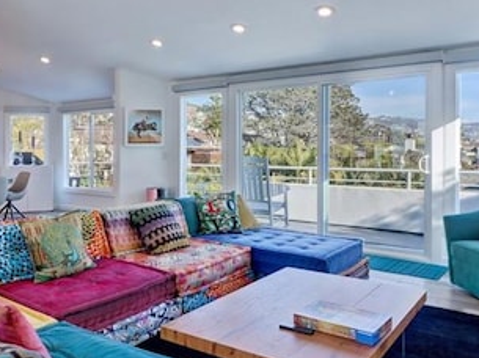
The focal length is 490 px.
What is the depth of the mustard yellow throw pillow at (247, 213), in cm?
479.7
